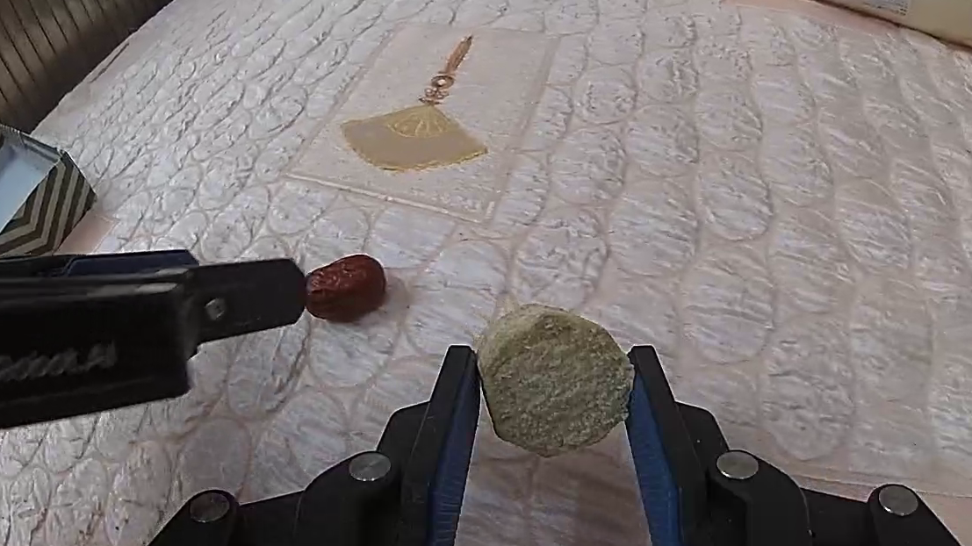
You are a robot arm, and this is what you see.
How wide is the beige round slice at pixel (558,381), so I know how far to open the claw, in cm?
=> 3.0
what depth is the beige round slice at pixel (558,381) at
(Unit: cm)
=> 10.8
